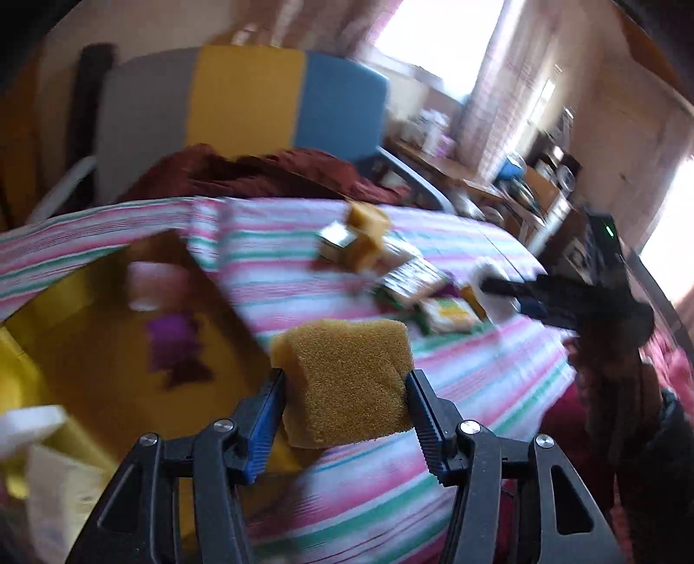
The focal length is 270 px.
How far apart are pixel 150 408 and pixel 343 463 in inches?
6.83

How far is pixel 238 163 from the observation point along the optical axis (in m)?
0.50

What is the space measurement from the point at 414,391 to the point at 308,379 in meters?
0.04

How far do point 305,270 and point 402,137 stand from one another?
4.334 feet

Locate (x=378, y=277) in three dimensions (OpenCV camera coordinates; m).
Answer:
(0.047, -0.039, 0.379)

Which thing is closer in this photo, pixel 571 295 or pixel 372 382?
pixel 372 382

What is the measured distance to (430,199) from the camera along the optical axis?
2.621ft

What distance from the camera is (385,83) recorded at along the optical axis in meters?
0.80

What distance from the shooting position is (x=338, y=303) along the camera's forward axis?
0.32 metres

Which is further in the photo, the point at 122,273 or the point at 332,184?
the point at 332,184

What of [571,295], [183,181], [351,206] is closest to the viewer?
[571,295]

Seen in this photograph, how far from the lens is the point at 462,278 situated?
1.494 feet

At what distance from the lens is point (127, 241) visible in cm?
28.6

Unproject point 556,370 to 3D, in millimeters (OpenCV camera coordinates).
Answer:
(377, 118, 355)

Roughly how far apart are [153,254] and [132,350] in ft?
0.37

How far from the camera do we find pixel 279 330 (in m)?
0.27

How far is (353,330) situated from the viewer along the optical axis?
0.384 feet
